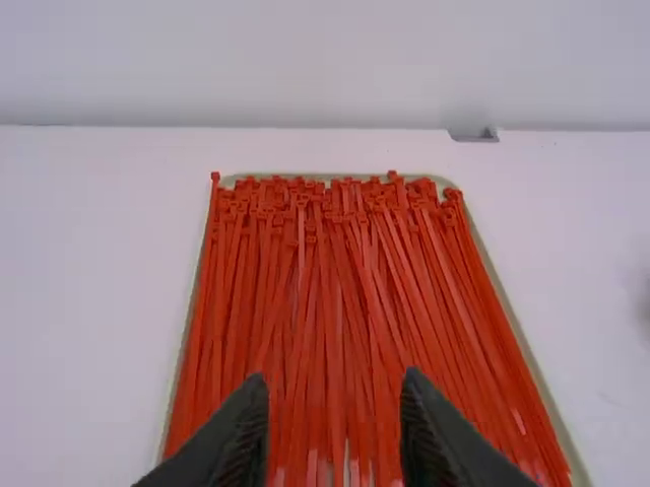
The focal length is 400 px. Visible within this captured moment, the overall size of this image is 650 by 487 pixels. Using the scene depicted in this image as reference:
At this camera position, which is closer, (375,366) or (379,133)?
(375,366)

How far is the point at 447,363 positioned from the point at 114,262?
28.9 cm

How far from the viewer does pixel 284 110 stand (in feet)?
1.72

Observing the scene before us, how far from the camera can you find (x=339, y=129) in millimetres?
527

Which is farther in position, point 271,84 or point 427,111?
point 427,111

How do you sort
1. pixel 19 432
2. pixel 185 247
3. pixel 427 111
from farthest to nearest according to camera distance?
1. pixel 427 111
2. pixel 185 247
3. pixel 19 432

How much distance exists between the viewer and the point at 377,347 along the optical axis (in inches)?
11.51

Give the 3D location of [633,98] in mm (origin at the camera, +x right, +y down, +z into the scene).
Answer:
(424, -211, 556)

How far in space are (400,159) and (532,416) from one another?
315 millimetres

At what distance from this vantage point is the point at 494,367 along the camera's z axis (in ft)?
0.95

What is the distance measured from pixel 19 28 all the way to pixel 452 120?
0.53 meters

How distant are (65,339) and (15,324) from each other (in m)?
0.04

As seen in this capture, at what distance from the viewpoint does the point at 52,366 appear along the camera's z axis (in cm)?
27.6

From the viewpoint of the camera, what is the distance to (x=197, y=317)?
297 mm

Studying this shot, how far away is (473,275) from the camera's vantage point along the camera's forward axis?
0.35 meters

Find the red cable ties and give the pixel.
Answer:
(335, 283)

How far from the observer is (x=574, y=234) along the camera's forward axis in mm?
409

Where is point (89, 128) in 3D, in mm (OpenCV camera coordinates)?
(-304, -149, 490)
